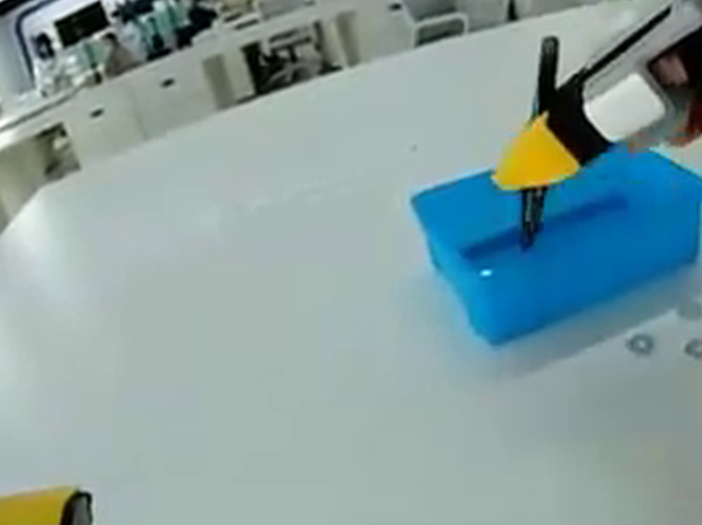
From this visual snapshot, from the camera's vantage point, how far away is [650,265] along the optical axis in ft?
0.98

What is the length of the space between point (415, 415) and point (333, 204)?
29.0 cm

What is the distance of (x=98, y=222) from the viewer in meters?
0.72

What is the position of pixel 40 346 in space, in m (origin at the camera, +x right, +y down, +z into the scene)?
(-0.294, 0.082, 0.466)

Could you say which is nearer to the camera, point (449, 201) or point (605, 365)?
point (605, 365)

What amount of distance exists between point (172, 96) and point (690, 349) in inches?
95.05

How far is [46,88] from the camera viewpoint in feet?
11.87

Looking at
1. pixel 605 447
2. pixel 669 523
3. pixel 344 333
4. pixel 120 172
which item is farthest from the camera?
pixel 120 172

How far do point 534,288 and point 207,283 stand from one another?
0.961ft

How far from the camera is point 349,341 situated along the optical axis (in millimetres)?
353

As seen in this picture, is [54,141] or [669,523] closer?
[669,523]

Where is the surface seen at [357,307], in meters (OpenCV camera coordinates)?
(0.004, 0.031, 0.382)

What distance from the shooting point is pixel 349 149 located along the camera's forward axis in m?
0.65

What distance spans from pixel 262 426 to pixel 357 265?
6.30 inches

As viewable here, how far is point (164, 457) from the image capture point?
0.31 metres

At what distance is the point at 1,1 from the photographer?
13.430 ft

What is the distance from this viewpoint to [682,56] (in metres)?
0.17
